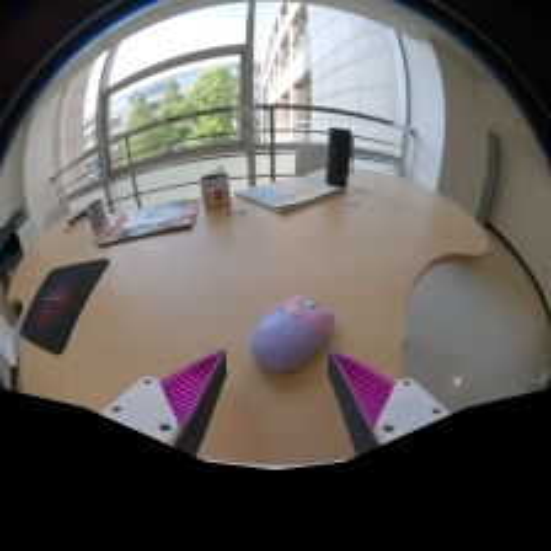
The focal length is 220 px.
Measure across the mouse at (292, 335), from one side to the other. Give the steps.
Actual size: about 6.0 cm
Opposite edges: (268, 311), (310, 353)
Size in the image = sqrt((310 - 268)^2 + (353 - 311)^2) = 59 px
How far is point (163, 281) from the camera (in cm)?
30.6
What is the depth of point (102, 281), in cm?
30.6
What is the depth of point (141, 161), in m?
1.480
